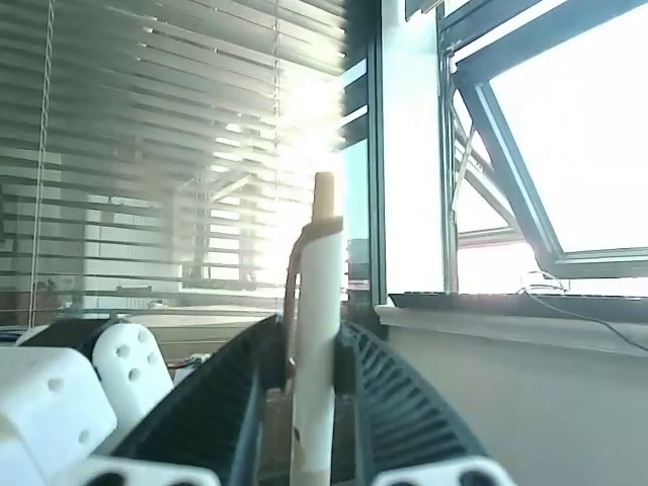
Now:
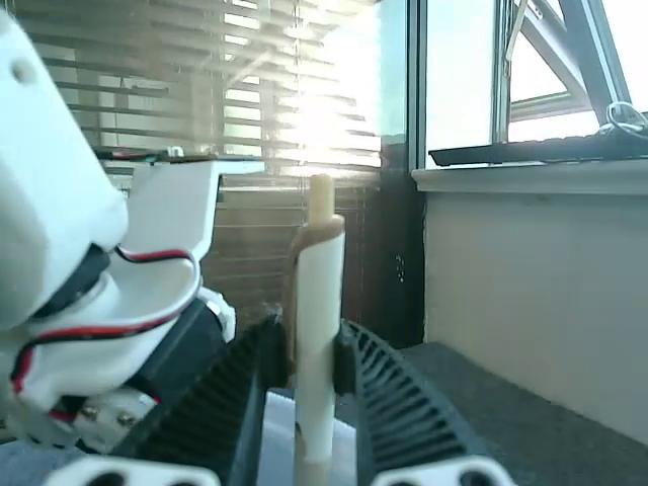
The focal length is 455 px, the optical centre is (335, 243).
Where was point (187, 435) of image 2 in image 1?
on the gripper
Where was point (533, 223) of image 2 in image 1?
[477, 361]
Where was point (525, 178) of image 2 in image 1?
[467, 324]
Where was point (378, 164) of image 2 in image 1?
[346, 299]
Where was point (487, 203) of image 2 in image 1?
[439, 340]
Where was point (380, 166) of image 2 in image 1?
[347, 300]
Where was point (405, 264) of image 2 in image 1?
hidden
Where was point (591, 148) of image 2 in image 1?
[513, 307]
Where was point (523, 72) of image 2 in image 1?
[471, 209]
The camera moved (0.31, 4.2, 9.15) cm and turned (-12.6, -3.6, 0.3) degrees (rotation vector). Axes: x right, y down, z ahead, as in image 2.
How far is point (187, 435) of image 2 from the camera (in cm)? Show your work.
Match in image 1: it moves with the camera, so can't triangulate
Depth by eye ≈ 8.3 cm
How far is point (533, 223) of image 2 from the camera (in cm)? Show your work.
Match in image 1: (477, 361)
Lens distortion: small
Corrected for the turn = (477, 361) rotated by (12.6, 3.6, -0.3) degrees = (504, 259)
Disparity in y = 259 - 223 = 36 px
Pixels from centre = 259 - 243 = 16 px
Depth = (focal length × move down - pixels from centre × move ahead) / disparity = (455 × 4.2 - 16 × 9.15) / 36 = (1911 - 146.4) / 36 = 1764.6 / 36 = 49.0 cm
